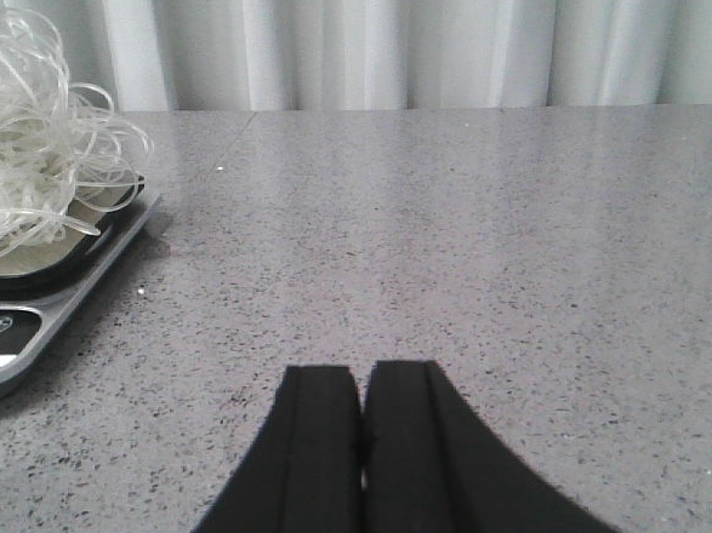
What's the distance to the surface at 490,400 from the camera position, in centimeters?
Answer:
24.1 centimeters or so.
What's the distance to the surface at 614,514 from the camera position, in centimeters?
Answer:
19.4 centimeters or so.
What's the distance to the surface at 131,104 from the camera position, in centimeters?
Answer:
68.9 centimeters or so.
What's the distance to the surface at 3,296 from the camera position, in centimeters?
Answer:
26.8 centimeters or so.
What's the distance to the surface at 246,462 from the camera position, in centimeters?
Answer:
8.0 centimeters or so.
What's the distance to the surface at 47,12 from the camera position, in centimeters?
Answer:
64.9 centimeters or so.
